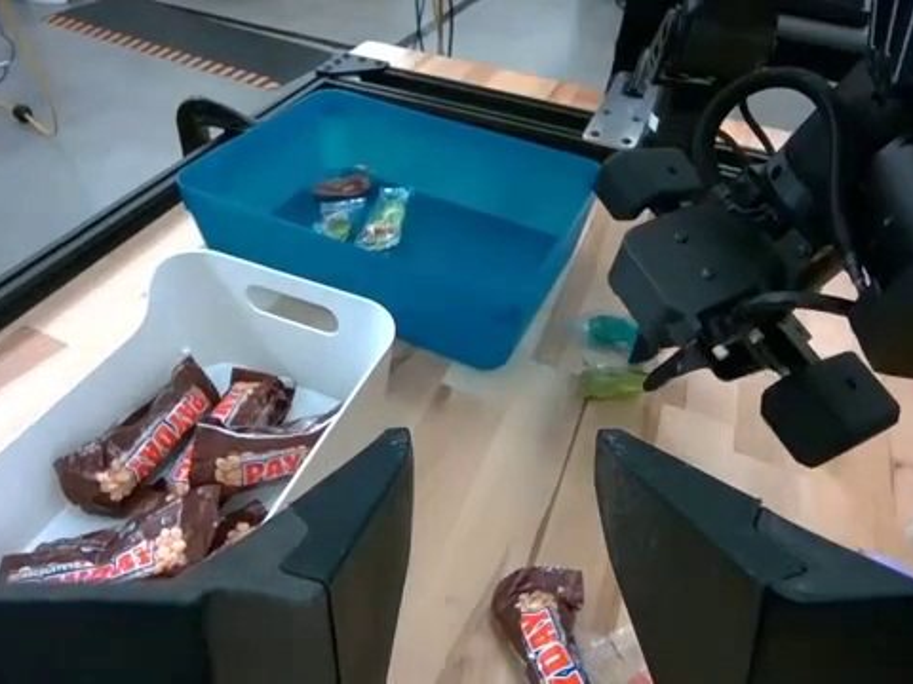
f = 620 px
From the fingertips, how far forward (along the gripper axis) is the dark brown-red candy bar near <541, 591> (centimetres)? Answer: The dark brown-red candy bar near <541, 591>: 12.5 centimetres.
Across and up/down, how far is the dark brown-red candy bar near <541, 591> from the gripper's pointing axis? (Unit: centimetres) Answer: The alignment correction needed for the dark brown-red candy bar near <541, 591> in gripper coordinates is 3.0 centimetres right and 14.2 centimetres down.
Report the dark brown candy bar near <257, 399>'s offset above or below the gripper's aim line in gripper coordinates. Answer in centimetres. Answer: The gripper's vertical error to the dark brown candy bar near <257, 399>, expressed in its own frame, is 8.3 centimetres down.
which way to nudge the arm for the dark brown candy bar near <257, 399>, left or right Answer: Pretty sure it's left.
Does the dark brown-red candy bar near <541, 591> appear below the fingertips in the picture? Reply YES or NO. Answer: YES.
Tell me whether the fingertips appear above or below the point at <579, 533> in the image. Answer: The fingertips appear above the point at <579, 533> in the image.
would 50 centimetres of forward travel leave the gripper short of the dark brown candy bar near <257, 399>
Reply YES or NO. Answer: NO
